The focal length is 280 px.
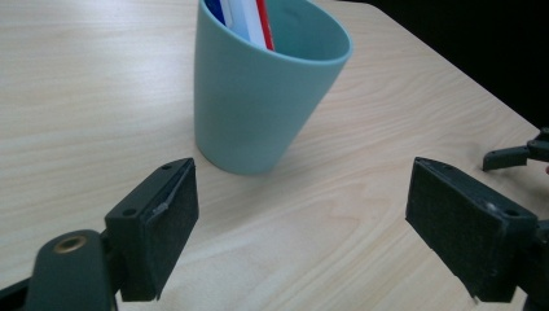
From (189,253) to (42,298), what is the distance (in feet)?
0.37

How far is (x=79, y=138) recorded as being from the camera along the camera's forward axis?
0.18 m

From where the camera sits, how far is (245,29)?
0.442 ft

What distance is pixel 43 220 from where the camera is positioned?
0.472 feet

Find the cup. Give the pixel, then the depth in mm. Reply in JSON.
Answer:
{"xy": [259, 97], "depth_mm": 142}

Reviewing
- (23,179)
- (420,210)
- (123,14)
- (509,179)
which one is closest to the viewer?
(420,210)

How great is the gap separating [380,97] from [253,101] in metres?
0.24

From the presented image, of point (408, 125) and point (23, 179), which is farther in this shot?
point (408, 125)

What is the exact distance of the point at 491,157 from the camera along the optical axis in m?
0.29

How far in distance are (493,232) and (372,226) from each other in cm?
15.4

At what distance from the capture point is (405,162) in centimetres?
27.6

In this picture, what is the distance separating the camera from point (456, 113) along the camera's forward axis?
385 millimetres

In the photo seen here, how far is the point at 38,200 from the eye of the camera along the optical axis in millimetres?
149

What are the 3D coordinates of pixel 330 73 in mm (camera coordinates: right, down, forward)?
(28, -41, 141)

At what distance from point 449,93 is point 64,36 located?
0.48m

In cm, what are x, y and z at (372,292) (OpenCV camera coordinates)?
(6.2, 8.6, 17.7)

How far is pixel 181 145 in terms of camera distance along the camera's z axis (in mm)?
203

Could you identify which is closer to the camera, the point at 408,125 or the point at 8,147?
the point at 8,147
